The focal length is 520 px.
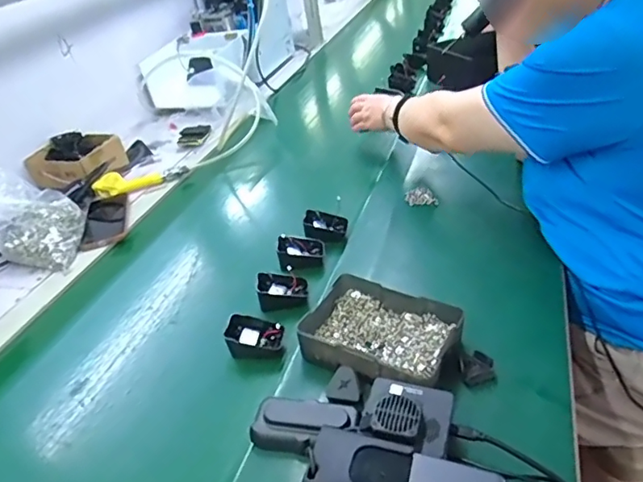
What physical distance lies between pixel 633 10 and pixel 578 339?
1.321 ft

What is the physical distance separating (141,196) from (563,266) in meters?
0.750

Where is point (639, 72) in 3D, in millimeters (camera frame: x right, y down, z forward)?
(337, -179, 549)

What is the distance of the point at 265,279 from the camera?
683mm

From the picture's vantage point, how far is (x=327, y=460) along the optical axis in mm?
428

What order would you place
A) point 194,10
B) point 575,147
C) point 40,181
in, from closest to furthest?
point 575,147 < point 40,181 < point 194,10

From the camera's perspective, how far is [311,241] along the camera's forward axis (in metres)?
0.769

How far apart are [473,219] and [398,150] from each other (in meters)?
0.280

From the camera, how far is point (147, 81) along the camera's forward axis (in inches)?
53.82

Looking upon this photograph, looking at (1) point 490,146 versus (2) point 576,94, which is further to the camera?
(1) point 490,146

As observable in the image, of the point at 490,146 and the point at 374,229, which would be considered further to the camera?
the point at 374,229

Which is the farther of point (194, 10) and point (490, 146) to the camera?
point (194, 10)

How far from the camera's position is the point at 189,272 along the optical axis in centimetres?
79.5

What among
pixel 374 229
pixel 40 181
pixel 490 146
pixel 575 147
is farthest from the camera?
pixel 40 181

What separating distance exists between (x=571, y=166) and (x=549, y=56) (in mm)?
142

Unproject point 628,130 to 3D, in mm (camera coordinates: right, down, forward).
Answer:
(341, -122, 575)

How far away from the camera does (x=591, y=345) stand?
0.680 m

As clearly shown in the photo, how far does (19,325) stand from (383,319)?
51.8 centimetres

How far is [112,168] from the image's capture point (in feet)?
3.544

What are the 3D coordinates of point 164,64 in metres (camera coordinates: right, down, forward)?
(-0.418, -0.473, 1.389)

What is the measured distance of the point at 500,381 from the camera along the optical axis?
548mm

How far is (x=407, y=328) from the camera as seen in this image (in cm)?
60.0

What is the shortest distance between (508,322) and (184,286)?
457 millimetres
